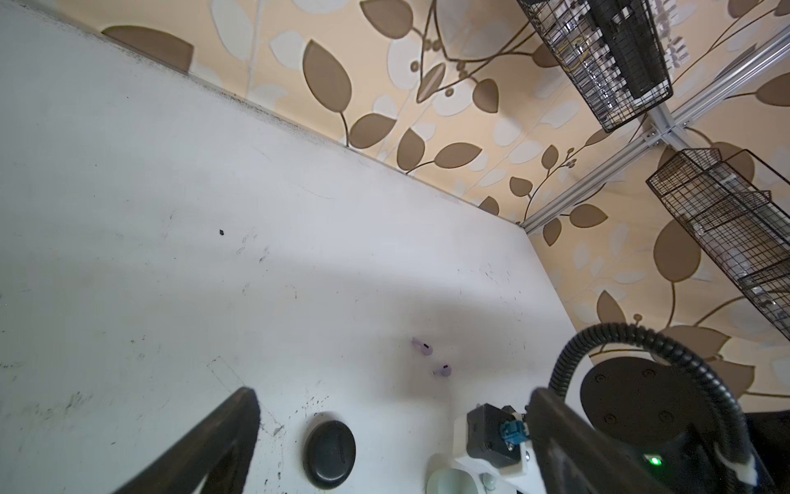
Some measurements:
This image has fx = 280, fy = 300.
Operator: lateral offset of the black case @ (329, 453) from the end effector's fingertips. [cm] Return JSON. Count right as positive.
Robot: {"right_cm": -5.6}
Operator: up/down in my cam frame to face the black case
Return JSON.
Robot: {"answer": "down"}
Operator: If the gripper moves 10 cm in the direction it points, is it still short of the black case, or not? Return JSON.
Robot: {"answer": false}
